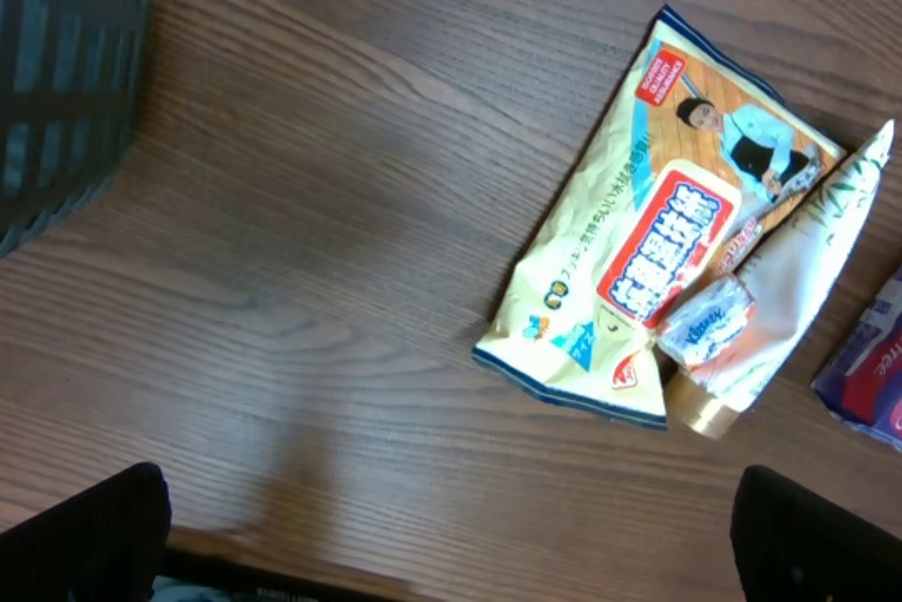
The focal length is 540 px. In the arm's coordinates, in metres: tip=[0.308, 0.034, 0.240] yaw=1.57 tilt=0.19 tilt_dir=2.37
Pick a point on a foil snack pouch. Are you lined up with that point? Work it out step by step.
Foil snack pouch: pixel (702, 166)
Where the gripper would land: (389, 229)
Error right in the picture ≈ 0.186 m
Error up in the picture ≈ 0.038 m
Picture right, in the arm's axes = (cos(yaw), sin(yaw)) = (cos(1.57), sin(1.57)) = (0.001, 1.000)
Picture up, in the arm's axes = (-sin(yaw), cos(yaw)) = (-1.000, 0.001)
Move = error right · picture right + error up · picture up = 0.186 · (0.001, 1.000) + 0.038 · (-1.000, 0.001) = (-0.038, 0.186) m
New position = tip + move = (0.308, 0.034) + (-0.038, 0.186) = (0.270, 0.220) m
Length of the move = √((-0.038)² + 0.186²) = 0.190 m
Lined up (within 0.02 m)? 0.190 ≥ 0.02, so no
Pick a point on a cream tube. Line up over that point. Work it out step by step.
Cream tube: pixel (787, 275)
Where the gripper would land: (389, 229)
Error right in the picture ≈ 0.242 m
Error up in the picture ≈ -0.025 m
Picture right, in the arm's axes = (cos(yaw), sin(yaw)) = (cos(1.57), sin(1.57)) = (0.001, 1.000)
Picture up, in the arm's axes = (-sin(yaw), cos(yaw)) = (-1.000, 0.001)
Move = error right · picture right + error up · picture up = 0.242 · (0.001, 1.000) + (-0.025) · (-1.000, 0.001) = (0.025, 0.242) m
New position = tip + move = (0.308, 0.034) + (0.025, 0.242) = (0.333, 0.276) m
Length of the move = √(0.025² + 0.242²) = 0.243 m
Lined up before the move (within 0.02 m)? 0.243 ≥ 0.02, so no
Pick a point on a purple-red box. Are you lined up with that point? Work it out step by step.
Purple-red box: pixel (896, 383)
Where the gripper would land: (389, 229)
Error right in the picture ≈ 0.322 m
Error up in the picture ≈ -0.096 m
Picture right, in the arm's axes = (cos(yaw), sin(yaw)) = (cos(1.57), sin(1.57)) = (0.001, 1.000)
Picture up, in the arm's axes = (-sin(yaw), cos(yaw)) = (-1.000, 0.001)
Move = error right · picture right + error up · picture up = 0.322 · (0.001, 1.000) + (-0.096) · (-1.000, 0.001) = (0.096, 0.322) m
New position = tip + move = (0.308, 0.034) + (0.096, 0.322) = (0.404, 0.356) m
Length of the move = √(0.096² + 0.322²) = 0.336 m
Lined up (within 0.02 m)? 0.336 ≥ 0.02, so no
